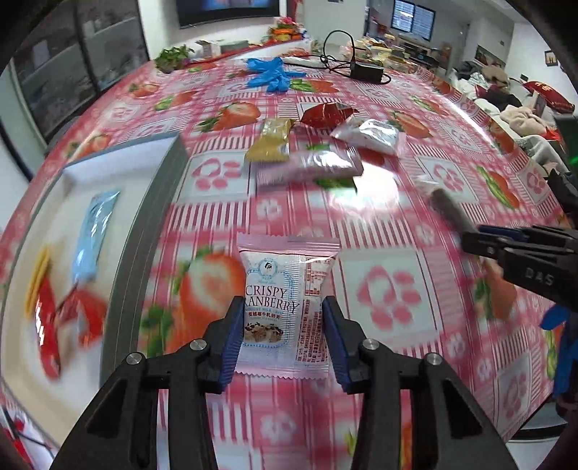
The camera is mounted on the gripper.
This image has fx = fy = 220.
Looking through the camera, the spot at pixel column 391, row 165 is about 19.7 centimetres away.
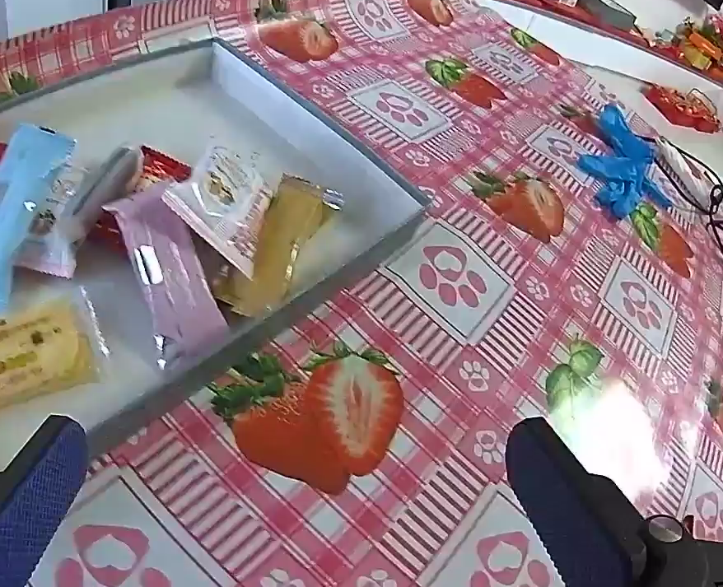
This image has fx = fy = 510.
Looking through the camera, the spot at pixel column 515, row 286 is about 32.0 centimetres away.
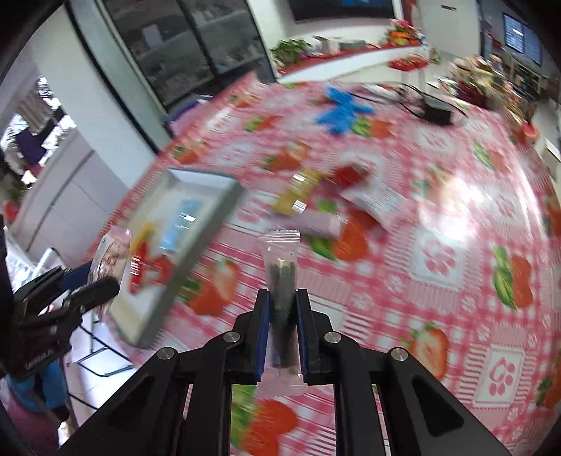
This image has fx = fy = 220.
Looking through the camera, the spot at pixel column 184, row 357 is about 6.7 centimetres away.
